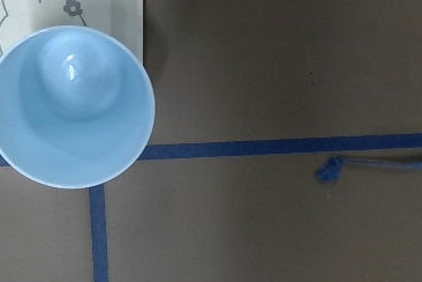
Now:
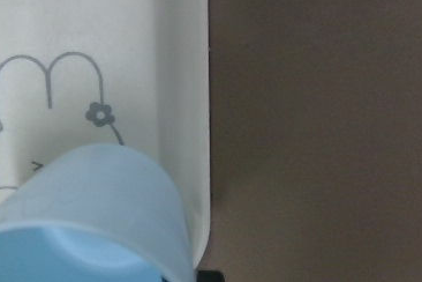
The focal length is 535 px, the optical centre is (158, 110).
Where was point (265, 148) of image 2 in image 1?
[182, 36]
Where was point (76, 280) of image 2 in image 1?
[55, 112]
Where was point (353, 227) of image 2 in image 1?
[239, 92]
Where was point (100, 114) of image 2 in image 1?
[73, 8]
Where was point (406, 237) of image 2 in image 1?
[274, 101]
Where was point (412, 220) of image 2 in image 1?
[278, 89]
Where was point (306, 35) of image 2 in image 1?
out of view
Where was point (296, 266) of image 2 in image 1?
[202, 118]
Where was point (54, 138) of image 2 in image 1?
[42, 23]
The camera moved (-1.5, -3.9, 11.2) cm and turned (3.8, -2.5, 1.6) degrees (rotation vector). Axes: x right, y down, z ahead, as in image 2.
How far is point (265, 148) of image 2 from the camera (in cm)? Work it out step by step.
In image 1: (182, 36)
Lens distortion: small
Without the rotation = (182, 36) rotated by (-3.8, 2.5, -1.6) degrees = (204, 71)
Parallax in y = 71 - 148 = -77 px
Pixels from centre = 71 - 110 = -39 px
Depth = (focal length × move down - pixels from centre × move ahead) / parallax = (535 × (-3.9) - (-39) × 11.2) / (-77) = (-2086.5 - (-436.8)) / (-77) = -1649.7 / (-77) = 21.4 cm
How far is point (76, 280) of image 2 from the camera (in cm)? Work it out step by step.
In image 1: (55, 112)
Lens distortion: small
Without the rotation = (55, 112) rotated by (-3.8, 2.5, -1.6) degrees = (79, 150)
Parallax in y = 150 - 280 = -130 px
Pixels from centre = 150 - 110 = 40 px
Depth = (focal length × move down - pixels from centre × move ahead) / parallax = (535 × (-3.9) - 40 × 11.2) / (-130) = (-2086.5 - 448) / (-130) = -2534.5 / (-130) = 19.5 cm
